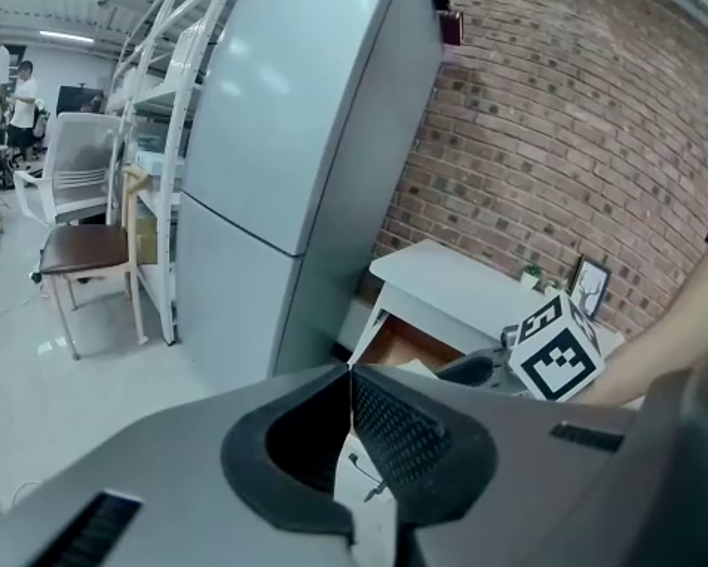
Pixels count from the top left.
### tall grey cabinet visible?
Yes.

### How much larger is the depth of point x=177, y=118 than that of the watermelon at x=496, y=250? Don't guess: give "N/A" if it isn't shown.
N/A

